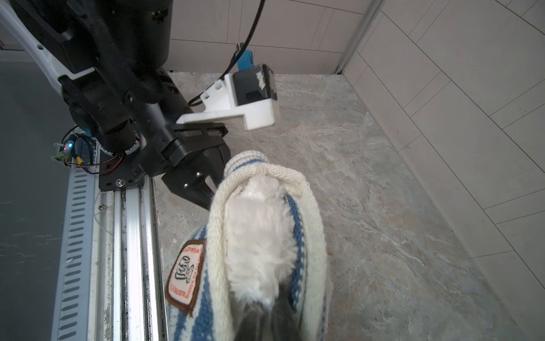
The distance from the camera to point column 396, row 82 is 61.9 cm.
Point column 106, row 166 is at a depth of 37.0 cm.
As the crow flies, point column 53, row 130 to point column 396, row 82 is 91.4 cm.
The camera's distance to point column 334, row 298 comes out to 37.1 cm.
From the lens, point column 53, row 130 is about 38.9 cm away.
Between point column 379, row 278 and point column 255, row 286, the greater distance from the camera belongs to point column 379, row 278.
Relative to the camera, point column 370, row 22 sits at a depth of 66.2 cm.
